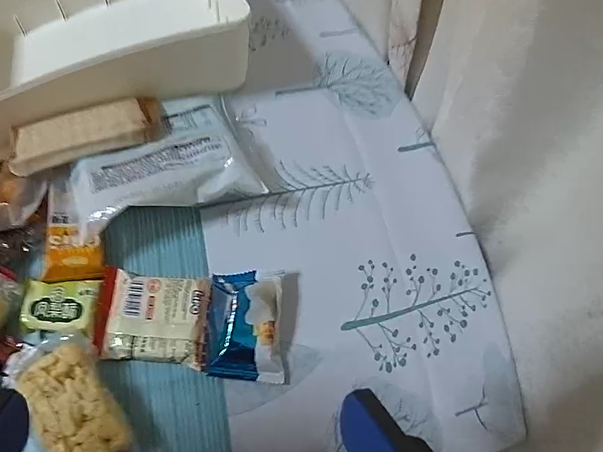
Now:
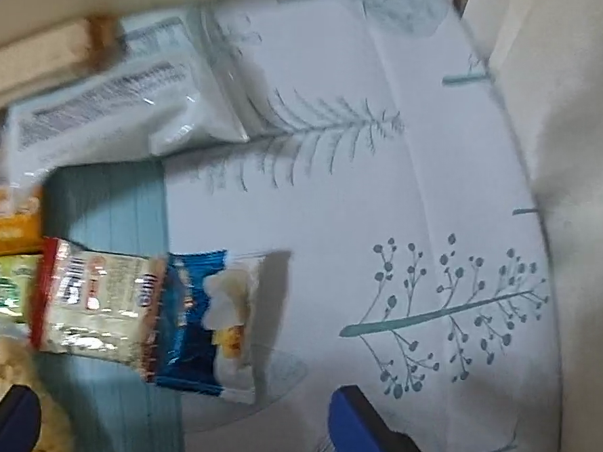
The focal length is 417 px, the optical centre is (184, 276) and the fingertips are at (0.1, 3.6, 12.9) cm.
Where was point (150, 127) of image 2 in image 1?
[198, 181]
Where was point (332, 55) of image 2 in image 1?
[318, 135]
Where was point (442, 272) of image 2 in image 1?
[408, 280]
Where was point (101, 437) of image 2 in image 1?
[154, 427]
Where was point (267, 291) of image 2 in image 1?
[286, 299]
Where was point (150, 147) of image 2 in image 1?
[198, 197]
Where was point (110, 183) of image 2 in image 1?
[156, 226]
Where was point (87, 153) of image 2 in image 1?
[152, 198]
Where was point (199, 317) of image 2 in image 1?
[242, 315]
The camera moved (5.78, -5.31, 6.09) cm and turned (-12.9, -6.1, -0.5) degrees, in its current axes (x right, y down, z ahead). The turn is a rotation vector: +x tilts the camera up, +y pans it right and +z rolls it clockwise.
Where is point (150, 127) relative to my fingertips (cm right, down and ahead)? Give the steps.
Same point in image 1: (198, 181)
Lens distortion: small
Without the rotation = (198, 181) rotated by (12.9, 6.1, 0.5) degrees = (247, 74)
Disparity in x = 247 - 150 = 97 px
Pixels from centre = 247 - 184 = 63 px
Depth = (focal length × move right - pixels from centre × move ahead) / disparity = (417 × 5.78 - 63 × 6.09) / 97 = (2410.26 - 383.67) / 97 = 2026.59 / 97 = 20.9 cm
Right of the camera ≈ -1.8 cm
Down from the camera ≈ -7.9 cm
From the fingertips = (right, down, depth) - fingertips = (-1.8, -7.9, 20.9) - (0.1, 3.6, 12.9) = (-1.9, -11.5, 8.0) cm
Is that point where the fingertips would close? no
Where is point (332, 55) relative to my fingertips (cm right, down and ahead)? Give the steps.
Same point in image 1: (318, 135)
Lens distortion: too large to triangulate
Estimated depth ≈ 21.8 cm
Right of the camera ≈ 9.1 cm
Down from the camera ≈ -13.5 cm
From the fingertips = (right, down, depth) - fingertips = (9.1, -13.5, 21.8) - (0.1, 3.6, 12.9) = (9.0, -17.1, 8.9) cm
Is that point where the fingertips would close? no
